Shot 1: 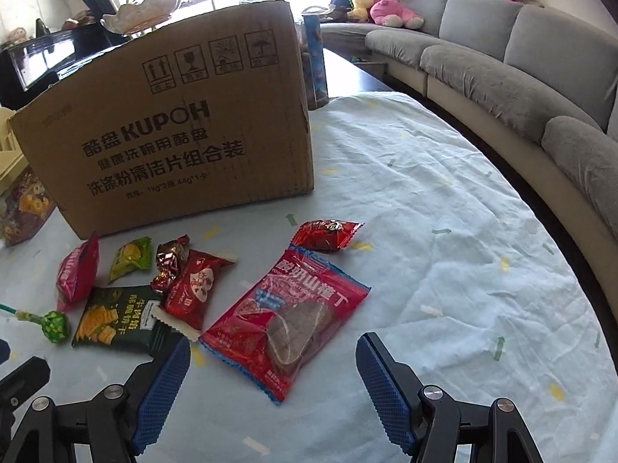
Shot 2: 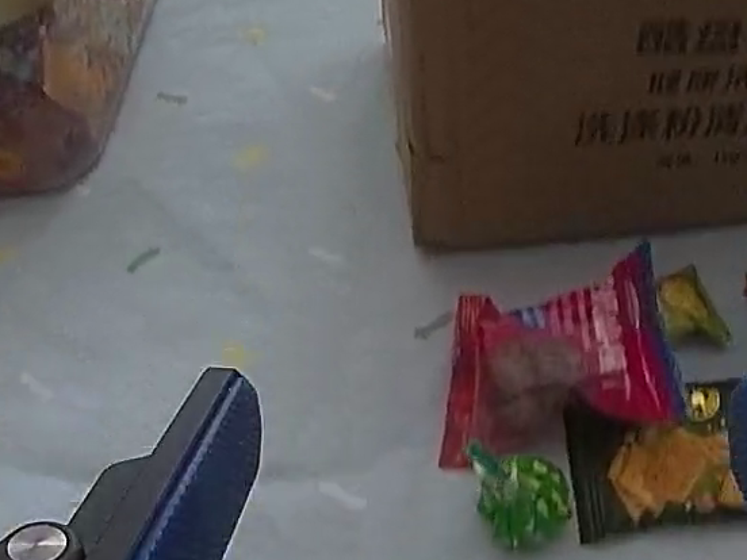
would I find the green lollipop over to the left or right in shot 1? Left
